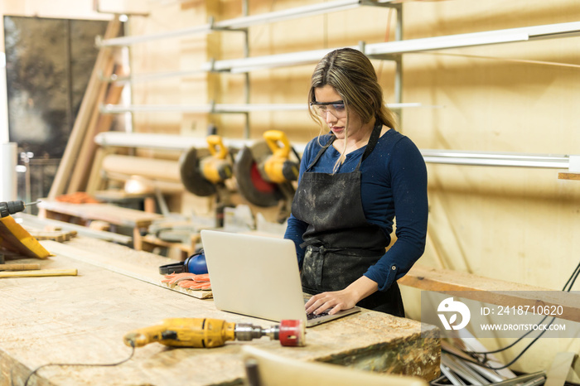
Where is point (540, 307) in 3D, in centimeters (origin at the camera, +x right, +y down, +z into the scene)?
(90, 41, 219)

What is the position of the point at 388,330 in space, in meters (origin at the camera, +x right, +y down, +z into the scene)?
(0.24, 0.33, 1.47)

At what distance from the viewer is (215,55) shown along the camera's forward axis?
4457 millimetres

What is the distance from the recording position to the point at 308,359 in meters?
1.24

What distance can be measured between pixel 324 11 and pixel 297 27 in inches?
28.7

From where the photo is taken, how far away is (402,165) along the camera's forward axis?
68.8 inches

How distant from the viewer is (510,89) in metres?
2.72

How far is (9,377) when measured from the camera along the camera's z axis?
1318 mm

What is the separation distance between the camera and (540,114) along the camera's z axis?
2.62 metres

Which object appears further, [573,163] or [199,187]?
[199,187]

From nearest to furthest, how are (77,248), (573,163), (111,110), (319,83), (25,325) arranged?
(25,325), (319,83), (573,163), (77,248), (111,110)

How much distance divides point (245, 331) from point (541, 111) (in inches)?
73.0

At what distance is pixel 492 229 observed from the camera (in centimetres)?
286

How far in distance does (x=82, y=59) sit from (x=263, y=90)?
6.66 ft

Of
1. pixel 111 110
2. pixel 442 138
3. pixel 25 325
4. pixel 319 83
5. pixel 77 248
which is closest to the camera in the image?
pixel 25 325

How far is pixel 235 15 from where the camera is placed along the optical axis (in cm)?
430

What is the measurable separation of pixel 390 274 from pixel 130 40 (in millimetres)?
3671

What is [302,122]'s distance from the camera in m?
3.81

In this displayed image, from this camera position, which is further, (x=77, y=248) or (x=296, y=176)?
(x=296, y=176)

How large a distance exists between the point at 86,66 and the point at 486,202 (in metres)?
3.82

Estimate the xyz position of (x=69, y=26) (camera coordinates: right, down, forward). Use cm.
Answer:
(-187, -140, 518)

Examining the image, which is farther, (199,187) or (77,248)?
(199,187)

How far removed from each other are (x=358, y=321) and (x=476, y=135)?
1.62 meters
